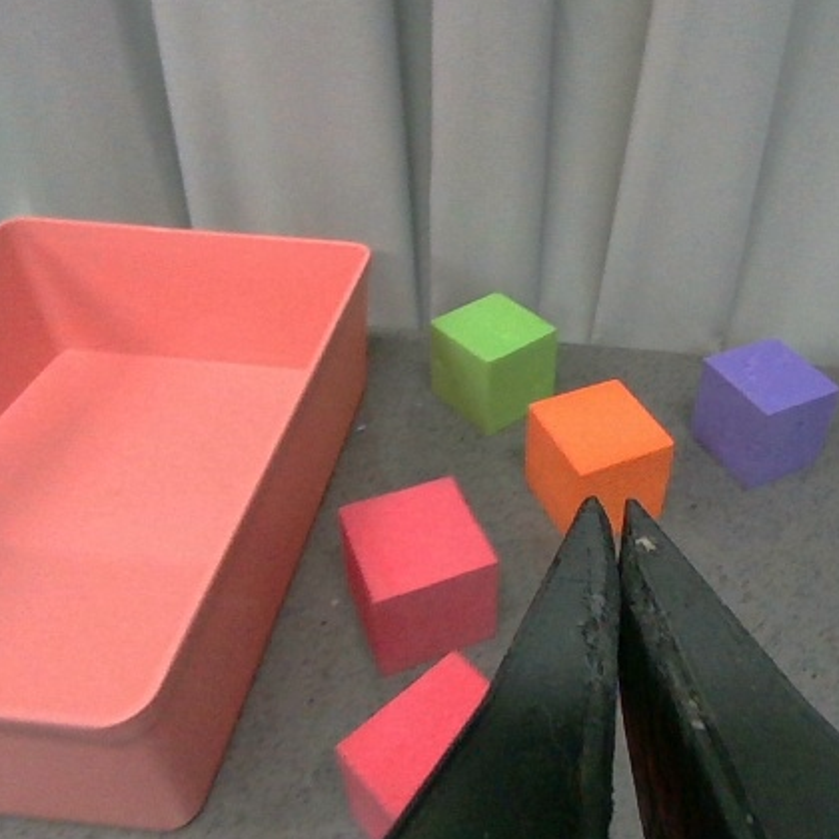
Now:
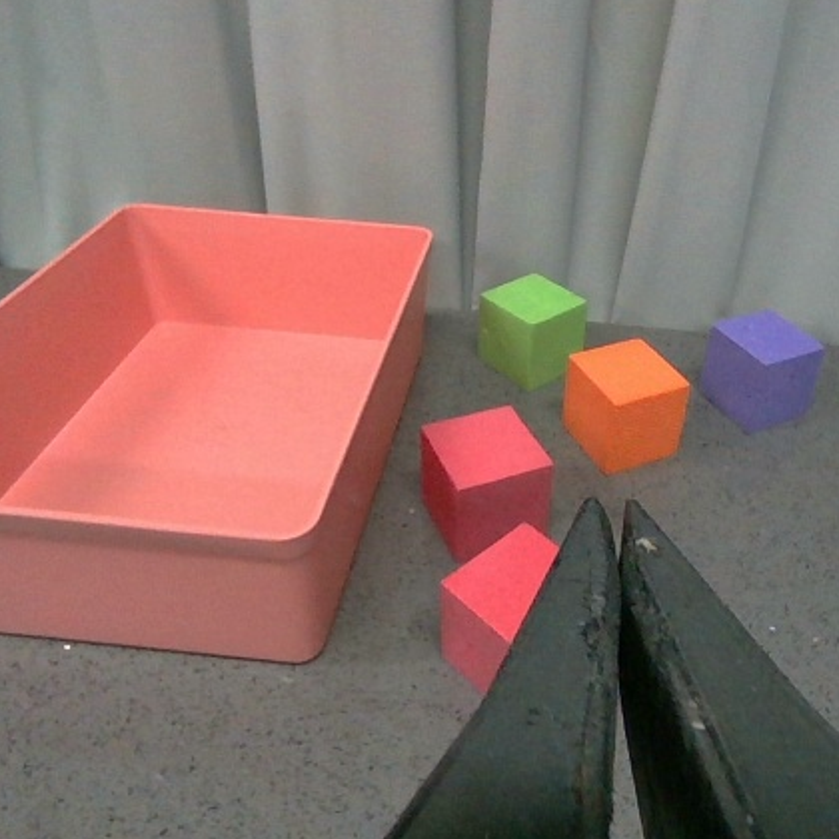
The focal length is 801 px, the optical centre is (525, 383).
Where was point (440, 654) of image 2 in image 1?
[349, 814]
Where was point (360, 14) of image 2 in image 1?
out of view
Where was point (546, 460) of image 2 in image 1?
[487, 556]
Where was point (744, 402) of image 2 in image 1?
[741, 453]
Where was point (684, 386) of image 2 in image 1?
[667, 445]
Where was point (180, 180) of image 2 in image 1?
[86, 183]
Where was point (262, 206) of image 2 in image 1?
[182, 209]
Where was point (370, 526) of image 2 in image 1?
[282, 624]
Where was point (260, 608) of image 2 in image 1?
[101, 785]
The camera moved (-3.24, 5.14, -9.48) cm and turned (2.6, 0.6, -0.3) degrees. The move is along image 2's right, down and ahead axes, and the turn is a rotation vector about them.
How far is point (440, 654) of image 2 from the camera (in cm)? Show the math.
In image 1: (349, 814)
Lens distortion: small
Corrected for the turn = (349, 814) rotated by (-2.6, -0.6, 0.3) degrees = (333, 862)
Disparity in y = 862 − 654 = 208 px
Pixels from centre = 862 − 383 = 479 px
Depth = (focal length × move down − pixels from centre × move ahead) / disparity = (801 × 5.14 − 479 × (-9.48)) / 208 = (4117.14 − (-4540.92)) / 208 = 8658.06 / 208 = 41.6 cm
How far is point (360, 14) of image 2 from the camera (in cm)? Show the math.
In image 1: out of view, so can't triangulate
Depth ≈ 59.1 cm
